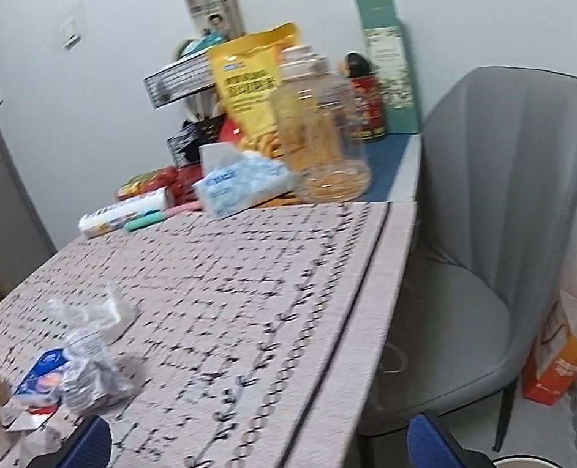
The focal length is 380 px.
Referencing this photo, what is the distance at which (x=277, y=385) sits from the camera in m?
0.263

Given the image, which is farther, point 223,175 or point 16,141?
point 16,141

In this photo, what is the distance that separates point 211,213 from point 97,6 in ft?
3.366

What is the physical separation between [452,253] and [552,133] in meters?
0.422

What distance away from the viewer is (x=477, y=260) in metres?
0.785

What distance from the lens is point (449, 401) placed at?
540 mm

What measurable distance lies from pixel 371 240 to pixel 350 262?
0.166 ft

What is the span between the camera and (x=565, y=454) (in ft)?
2.253

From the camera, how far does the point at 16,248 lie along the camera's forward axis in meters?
1.622

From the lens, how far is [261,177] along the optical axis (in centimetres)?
59.6

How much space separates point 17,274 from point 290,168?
1792 millimetres

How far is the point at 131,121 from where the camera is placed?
1222 millimetres

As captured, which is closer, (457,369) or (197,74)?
(457,369)

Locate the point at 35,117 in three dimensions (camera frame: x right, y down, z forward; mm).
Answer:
(-1109, -594, 1376)

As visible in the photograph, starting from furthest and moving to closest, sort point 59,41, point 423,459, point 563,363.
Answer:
point 59,41
point 563,363
point 423,459

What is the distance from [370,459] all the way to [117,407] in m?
0.565

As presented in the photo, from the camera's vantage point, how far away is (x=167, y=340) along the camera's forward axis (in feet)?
1.117

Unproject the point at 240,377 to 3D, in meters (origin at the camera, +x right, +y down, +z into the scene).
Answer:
(-0.037, 0.112, 0.278)

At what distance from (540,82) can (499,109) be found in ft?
0.405

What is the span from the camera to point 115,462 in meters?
0.219

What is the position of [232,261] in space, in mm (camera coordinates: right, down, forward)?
(-68, 33, 452)

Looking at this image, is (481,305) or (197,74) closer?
(481,305)

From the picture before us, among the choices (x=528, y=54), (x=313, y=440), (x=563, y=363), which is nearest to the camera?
(x=313, y=440)
